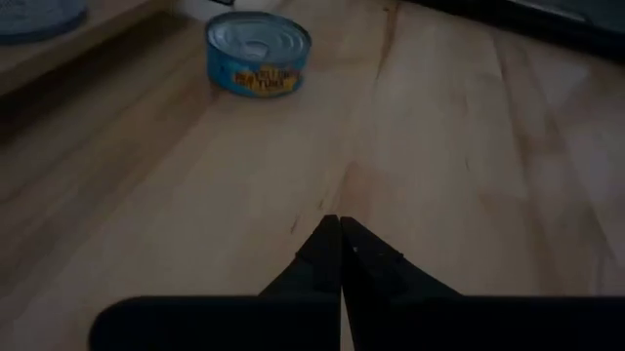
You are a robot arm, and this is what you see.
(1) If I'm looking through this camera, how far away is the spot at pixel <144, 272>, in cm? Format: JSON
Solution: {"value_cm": 14.9}
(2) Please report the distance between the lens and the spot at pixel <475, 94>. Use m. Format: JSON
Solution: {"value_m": 0.318}
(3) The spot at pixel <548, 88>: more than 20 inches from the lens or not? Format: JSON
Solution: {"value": false}
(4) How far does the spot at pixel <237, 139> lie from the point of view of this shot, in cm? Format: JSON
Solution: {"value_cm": 21.8}
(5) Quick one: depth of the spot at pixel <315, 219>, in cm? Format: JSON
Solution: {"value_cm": 18.6}
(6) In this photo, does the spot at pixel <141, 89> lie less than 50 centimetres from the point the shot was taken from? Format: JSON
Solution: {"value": true}
